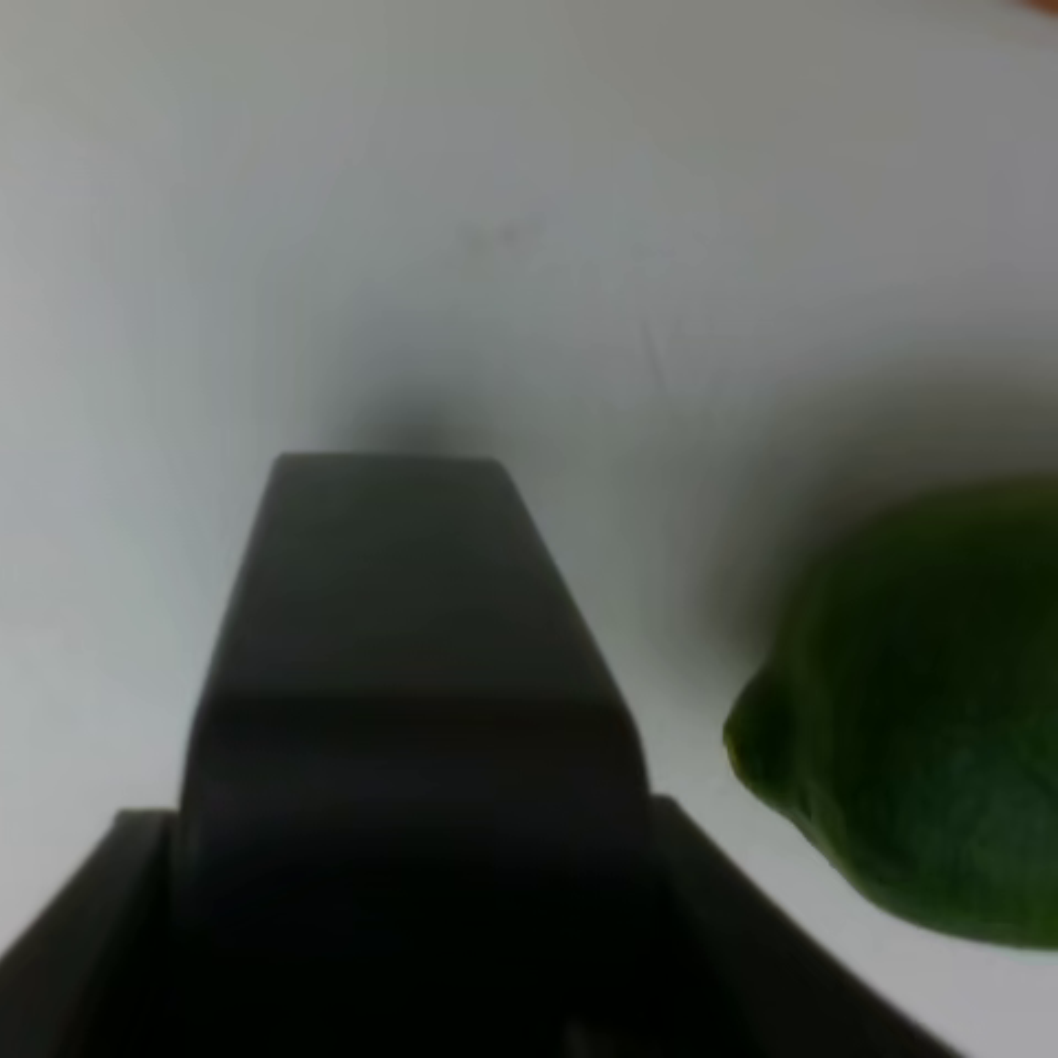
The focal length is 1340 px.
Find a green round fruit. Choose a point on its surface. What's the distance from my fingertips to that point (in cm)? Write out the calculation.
Where the fingertips would meet: at (386, 866), depth ≈ 12.0 cm
Green round fruit: at (893, 726), depth ≈ 17.5 cm
Ahead = object depth − fingertip depth = 17.5 − 12.0 = 5.5 cm
Right of the fingertips ≈ 6.7 cm
Down from the fingertips ≈ -0.5 cm
Total distance = √(ahead² + right² + down²) = √(5.5² + 6.7² + (-0.5)²) = 8.7 cm
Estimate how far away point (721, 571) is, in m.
0.216
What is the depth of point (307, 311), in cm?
20.2
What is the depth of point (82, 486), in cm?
20.9
